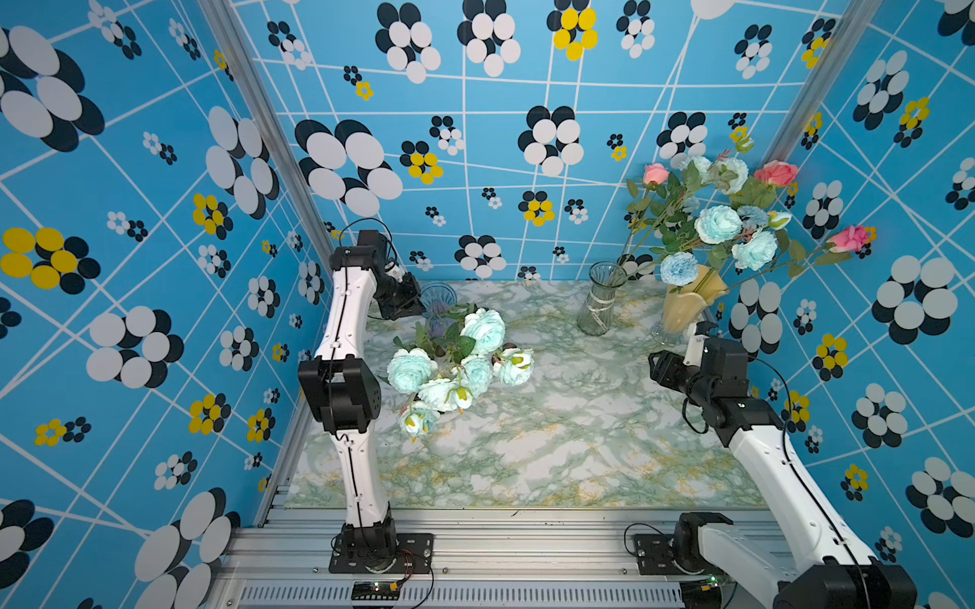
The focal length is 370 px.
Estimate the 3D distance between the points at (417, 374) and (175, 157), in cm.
55.2
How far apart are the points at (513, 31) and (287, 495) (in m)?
1.090
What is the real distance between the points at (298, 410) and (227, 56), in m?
0.813
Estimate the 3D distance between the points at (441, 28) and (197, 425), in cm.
88.7
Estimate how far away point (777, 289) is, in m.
0.927
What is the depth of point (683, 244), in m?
0.776
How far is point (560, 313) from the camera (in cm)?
116.7
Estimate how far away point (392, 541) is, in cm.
68.5
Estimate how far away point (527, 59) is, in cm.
78.1
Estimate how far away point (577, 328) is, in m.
1.120
